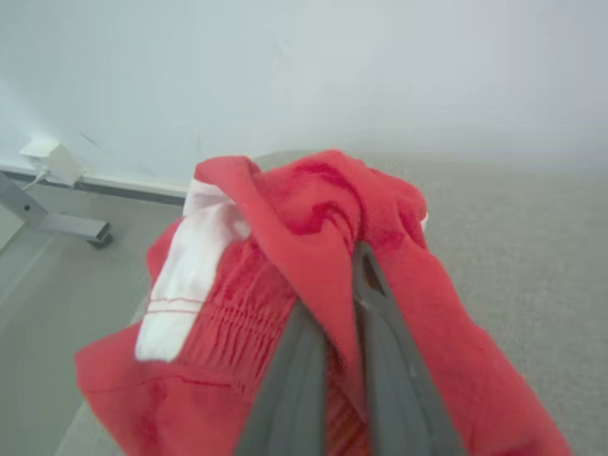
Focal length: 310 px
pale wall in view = Yes.
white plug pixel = <50, 159>
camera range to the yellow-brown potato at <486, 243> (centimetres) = No yellow-brown potato in this image.
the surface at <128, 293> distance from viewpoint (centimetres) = 62.7
